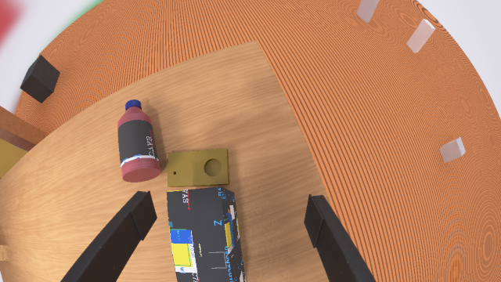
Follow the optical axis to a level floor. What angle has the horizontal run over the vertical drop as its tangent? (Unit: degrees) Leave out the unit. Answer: 20
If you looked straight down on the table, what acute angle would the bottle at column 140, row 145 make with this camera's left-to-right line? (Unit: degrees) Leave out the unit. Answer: 68
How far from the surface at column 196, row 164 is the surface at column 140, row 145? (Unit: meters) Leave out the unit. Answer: 0.086
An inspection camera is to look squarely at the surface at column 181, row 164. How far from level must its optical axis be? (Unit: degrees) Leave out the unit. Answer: 90
